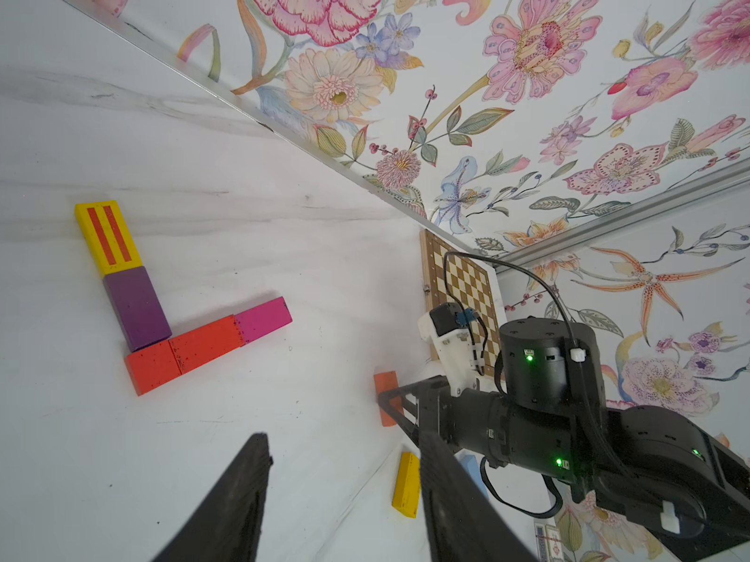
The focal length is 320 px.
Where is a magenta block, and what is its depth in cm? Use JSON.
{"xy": [266, 317], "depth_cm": 32.3}
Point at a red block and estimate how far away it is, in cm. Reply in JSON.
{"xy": [207, 342], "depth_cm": 27.6}
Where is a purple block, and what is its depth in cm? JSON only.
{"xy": [129, 287], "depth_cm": 25.1}
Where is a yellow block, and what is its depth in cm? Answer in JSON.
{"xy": [110, 242], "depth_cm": 25.2}
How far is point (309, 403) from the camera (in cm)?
33.8
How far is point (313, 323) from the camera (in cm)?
37.7
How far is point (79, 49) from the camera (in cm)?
30.0
